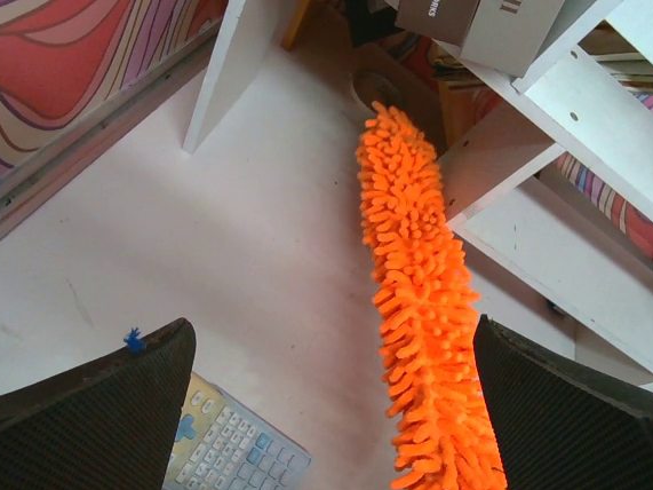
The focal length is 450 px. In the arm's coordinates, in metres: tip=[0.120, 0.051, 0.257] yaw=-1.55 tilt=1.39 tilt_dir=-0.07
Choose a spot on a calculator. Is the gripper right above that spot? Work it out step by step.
Calculator: at (236, 468)
Spot straight below the gripper: (179, 434)
Gap right in the picture ≈ 0.043 m
Gap up in the picture ≈ -0.024 m
Picture right, in the arm's axes = (cos(yaw), sin(yaw)) = (cos(-1.55), sin(-1.55)) = (0.021, -1.000)
Picture up, in the arm's axes = (-sin(yaw), cos(yaw)) = (1.000, 0.021)
Move = gap right * picture right + gap up * picture up = 0.043 * (0.021, -1.000) + (-0.024) * (1.000, 0.021) = (-0.023, -0.044) m
New position = tip + move = (0.120, 0.051) + (-0.023, -0.044) = (0.097, 0.007) m
Distance to move = sqrt((-0.023)^2 + (-0.044)^2) = 0.050 m
Lined up (within 0.02 m)? 0.050 >= 0.02, so no
